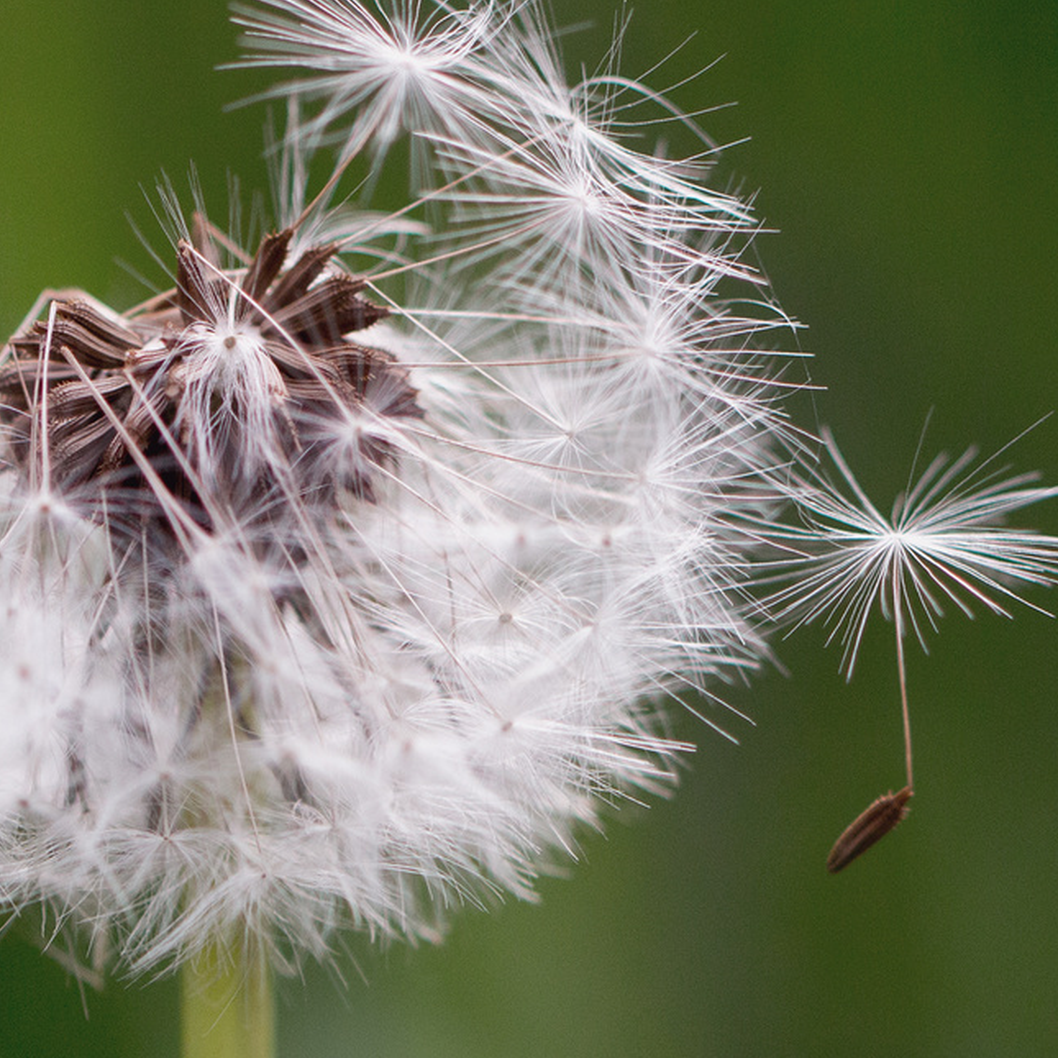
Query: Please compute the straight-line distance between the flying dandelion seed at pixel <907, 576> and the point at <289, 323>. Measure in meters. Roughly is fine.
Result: approx 0.02 meters
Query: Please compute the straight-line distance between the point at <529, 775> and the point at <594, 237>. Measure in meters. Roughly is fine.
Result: approx 0.02 meters
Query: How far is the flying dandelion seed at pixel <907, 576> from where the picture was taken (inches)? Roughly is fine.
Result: Close to 3 inches.
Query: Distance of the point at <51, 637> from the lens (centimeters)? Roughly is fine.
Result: The point at <51, 637> sits about 6 centimeters away.
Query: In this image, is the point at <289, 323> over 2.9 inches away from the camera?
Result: no
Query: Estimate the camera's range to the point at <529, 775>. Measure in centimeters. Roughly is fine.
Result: 7 centimeters from the camera.
